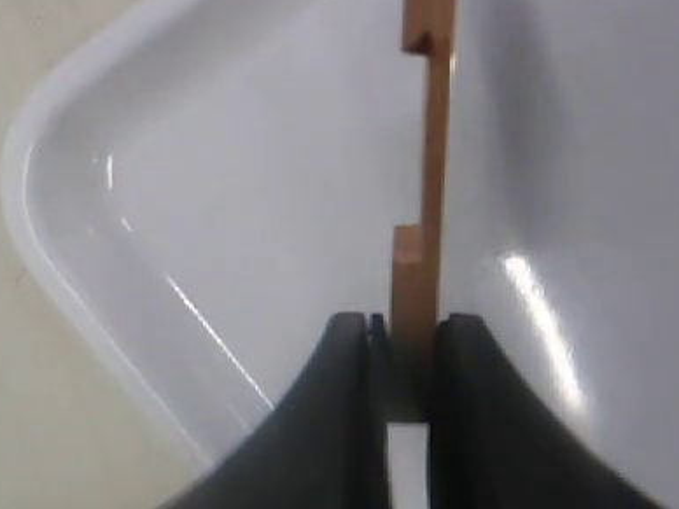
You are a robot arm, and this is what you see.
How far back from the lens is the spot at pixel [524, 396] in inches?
3.7 inches from the camera.
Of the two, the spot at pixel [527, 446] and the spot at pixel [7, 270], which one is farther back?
The spot at pixel [7, 270], by depth.
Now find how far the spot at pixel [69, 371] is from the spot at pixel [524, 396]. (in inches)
The distance is about 5.3 inches.
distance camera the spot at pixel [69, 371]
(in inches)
Maybe 8.0 inches.
